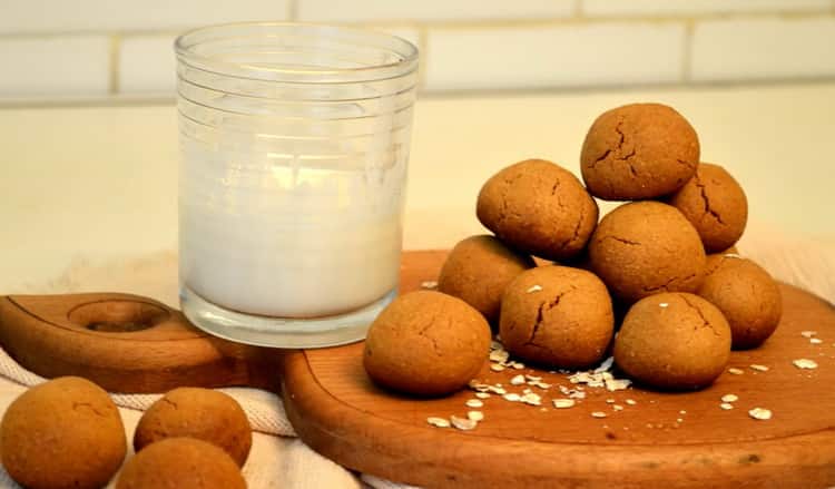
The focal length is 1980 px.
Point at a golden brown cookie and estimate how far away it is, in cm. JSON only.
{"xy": [538, 209], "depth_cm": 63.9}
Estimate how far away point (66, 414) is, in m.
0.56
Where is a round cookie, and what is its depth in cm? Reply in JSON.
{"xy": [426, 344], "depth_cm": 60.2}
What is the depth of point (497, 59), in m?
0.94
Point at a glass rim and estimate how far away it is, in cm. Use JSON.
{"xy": [232, 66], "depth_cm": 62.1}
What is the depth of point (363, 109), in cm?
63.3
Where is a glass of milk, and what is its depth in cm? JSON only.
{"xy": [291, 178], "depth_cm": 62.7}
